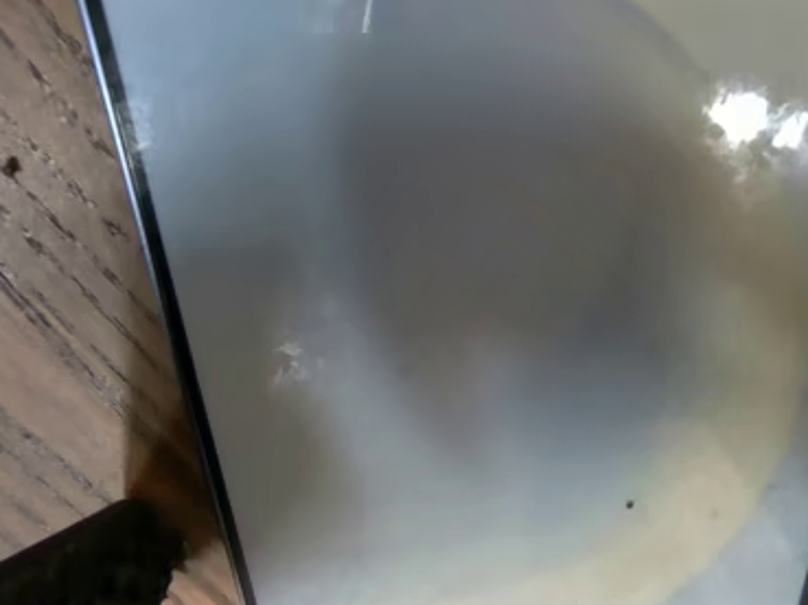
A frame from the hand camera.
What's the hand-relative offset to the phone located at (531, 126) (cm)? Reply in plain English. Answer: Should be 0.3 cm to the right, 5.5 cm up and 0.3 cm forward.
